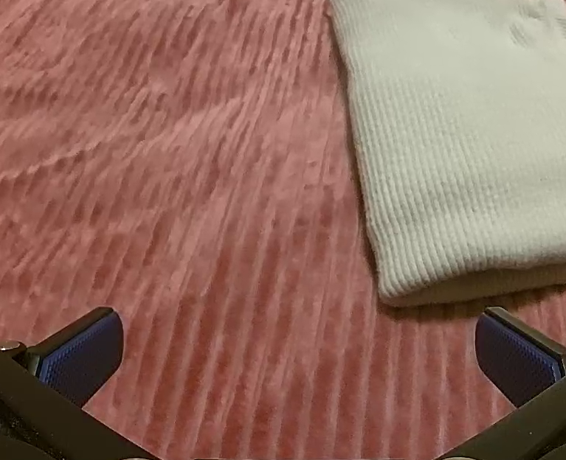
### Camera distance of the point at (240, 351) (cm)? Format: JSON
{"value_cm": 27.6}

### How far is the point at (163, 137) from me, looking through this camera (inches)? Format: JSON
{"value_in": 15.6}

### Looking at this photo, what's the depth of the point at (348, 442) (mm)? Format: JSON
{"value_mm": 242}

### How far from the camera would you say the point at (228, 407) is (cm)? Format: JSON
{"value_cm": 25.9}

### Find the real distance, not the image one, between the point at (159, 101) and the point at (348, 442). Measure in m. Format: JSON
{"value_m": 0.307}

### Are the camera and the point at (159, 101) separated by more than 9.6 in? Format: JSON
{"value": true}

